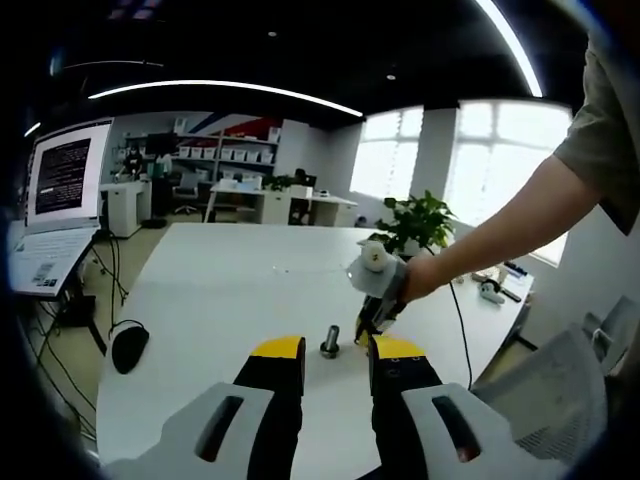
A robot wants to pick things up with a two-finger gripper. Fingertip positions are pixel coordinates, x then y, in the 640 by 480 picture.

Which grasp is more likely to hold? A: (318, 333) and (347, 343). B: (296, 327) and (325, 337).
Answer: A

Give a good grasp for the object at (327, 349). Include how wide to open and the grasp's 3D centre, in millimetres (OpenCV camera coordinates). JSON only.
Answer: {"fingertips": [[320, 336], [342, 343]], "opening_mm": 43, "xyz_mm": [-4, 176, 361]}

